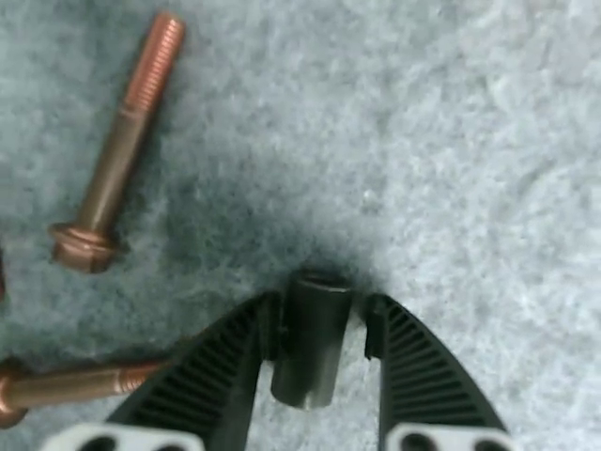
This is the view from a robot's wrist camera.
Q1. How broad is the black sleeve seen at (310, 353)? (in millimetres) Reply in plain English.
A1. The black sleeve seen at (310, 353) is roughly 16 millimetres across.

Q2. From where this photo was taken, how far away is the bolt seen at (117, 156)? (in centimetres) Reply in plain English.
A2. The z-distance from the camera to the bolt seen at (117, 156) is 11.4 centimetres.

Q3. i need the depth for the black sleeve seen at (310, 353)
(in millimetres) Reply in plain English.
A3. Measured from the camera, the black sleeve seen at (310, 353) is 106 millimetres away.

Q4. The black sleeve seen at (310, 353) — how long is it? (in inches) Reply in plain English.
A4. Taking its longest dimension, the black sleeve seen at (310, 353) measures about 1.3 inches.

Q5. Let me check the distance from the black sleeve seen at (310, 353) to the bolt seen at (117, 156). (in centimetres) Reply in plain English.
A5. Measured point to point, the black sleeve seen at (310, 353) and the bolt seen at (117, 156) are 7.3 centimetres apart.

